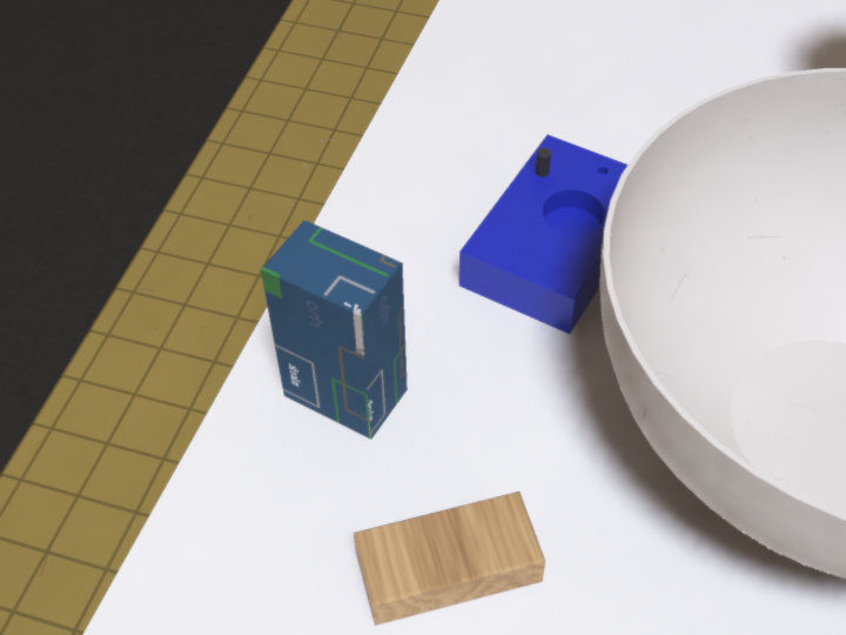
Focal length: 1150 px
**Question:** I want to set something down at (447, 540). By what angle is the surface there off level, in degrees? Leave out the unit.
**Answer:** 0

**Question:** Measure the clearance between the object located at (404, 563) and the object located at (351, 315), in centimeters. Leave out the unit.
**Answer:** 3.9

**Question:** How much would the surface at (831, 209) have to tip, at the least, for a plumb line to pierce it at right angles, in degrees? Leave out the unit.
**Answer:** 51

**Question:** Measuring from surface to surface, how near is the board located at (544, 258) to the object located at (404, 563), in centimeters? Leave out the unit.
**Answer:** 7.6

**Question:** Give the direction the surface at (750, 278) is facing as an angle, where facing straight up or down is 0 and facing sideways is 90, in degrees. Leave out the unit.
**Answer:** 42

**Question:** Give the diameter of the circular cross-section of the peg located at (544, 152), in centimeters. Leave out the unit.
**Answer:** 0.5

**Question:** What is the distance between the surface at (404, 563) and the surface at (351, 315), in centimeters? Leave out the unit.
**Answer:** 7.5

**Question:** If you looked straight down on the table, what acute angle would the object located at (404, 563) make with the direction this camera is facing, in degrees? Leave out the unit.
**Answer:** 75

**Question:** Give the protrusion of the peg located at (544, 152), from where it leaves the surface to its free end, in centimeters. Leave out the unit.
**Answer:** 1.0

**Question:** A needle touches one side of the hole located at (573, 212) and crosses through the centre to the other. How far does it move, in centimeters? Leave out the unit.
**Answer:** 2.3

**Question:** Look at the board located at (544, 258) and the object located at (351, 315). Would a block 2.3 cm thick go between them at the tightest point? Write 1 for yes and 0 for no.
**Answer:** 1

